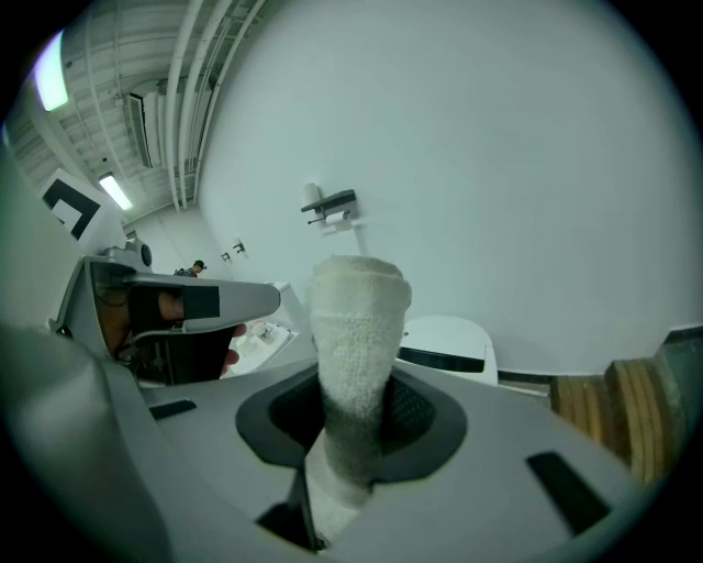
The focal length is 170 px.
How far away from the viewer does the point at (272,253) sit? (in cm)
Approximately 141.5 centimetres.
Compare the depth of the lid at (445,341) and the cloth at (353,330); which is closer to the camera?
The cloth.
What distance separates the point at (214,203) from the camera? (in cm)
Approximately 188.3 centimetres.
